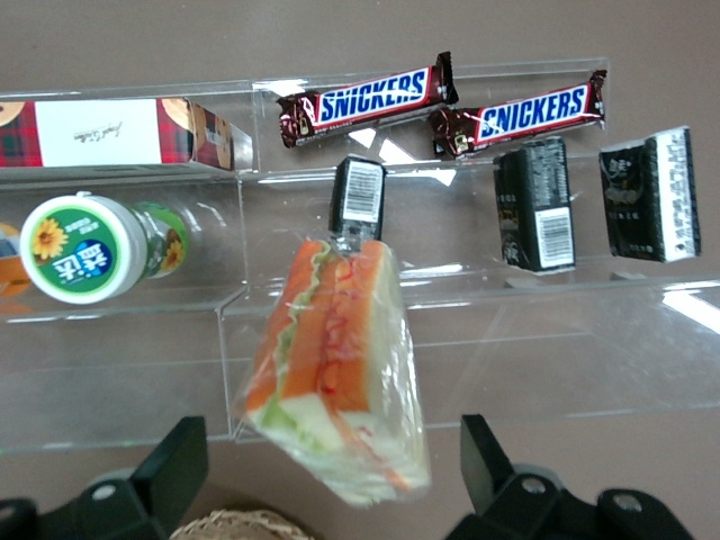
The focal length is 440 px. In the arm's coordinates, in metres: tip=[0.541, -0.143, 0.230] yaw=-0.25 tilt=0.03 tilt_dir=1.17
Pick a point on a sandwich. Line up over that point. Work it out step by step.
Sandwich: pixel (334, 371)
Spot straight below the gripper: (337, 419)
Offset right in the image ≈ 0.000 m
Offset up in the image ≈ 0.021 m
Image right, in the arm's axes = (cos(yaw), sin(yaw)) = (cos(-0.25), sin(-0.25)) = (0.969, -0.247)
Image up, in the arm's axes = (-sin(yaw), cos(yaw)) = (0.247, 0.969)
Move = offset right × image right + offset up × image up = 0.000 × (0.969, -0.247) + 0.021 × (0.247, 0.969) = (0.005, 0.020) m
Target = tip + move = (0.541, -0.143) + (0.005, 0.020) = (0.546, -0.123) m
Distance to move = √(0.005² + 0.020²) = 0.021 m
Already lined up (within 0.02 m)? 0.021 ≥ 0.02, so no
